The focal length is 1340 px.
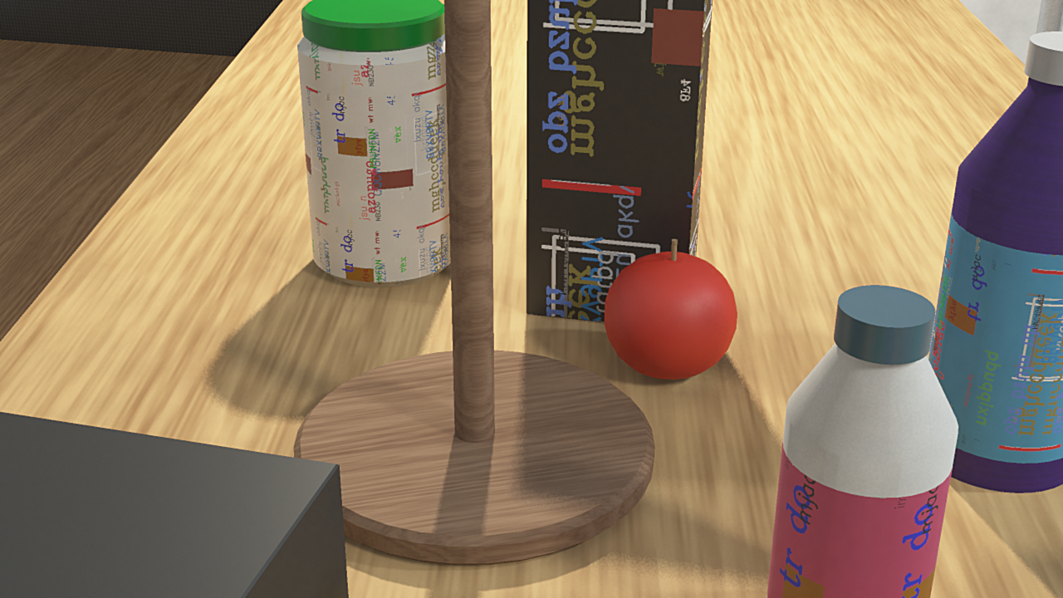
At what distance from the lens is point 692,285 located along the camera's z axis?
619mm

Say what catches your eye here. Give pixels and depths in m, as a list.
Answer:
- jar [376,139]: 0.694 m

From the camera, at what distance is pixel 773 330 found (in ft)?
2.28

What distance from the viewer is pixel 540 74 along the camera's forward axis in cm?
65.0

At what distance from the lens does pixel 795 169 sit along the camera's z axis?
90.5cm

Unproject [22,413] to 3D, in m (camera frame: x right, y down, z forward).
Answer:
(-0.234, 0.053, 0.618)

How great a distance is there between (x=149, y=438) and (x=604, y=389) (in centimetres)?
21.9

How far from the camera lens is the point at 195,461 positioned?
0.46 metres

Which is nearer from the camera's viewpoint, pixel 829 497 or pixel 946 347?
pixel 829 497

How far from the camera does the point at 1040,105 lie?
0.51 meters

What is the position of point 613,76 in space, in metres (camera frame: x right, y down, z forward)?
(0.039, -0.106, 0.642)

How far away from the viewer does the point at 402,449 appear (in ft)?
1.86

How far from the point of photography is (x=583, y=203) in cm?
67.4

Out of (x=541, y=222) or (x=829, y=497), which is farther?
(x=541, y=222)

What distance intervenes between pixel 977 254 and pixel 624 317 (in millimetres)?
164

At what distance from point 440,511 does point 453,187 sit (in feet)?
0.42

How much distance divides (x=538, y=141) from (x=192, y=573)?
1.066ft

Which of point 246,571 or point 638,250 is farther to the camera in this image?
point 638,250
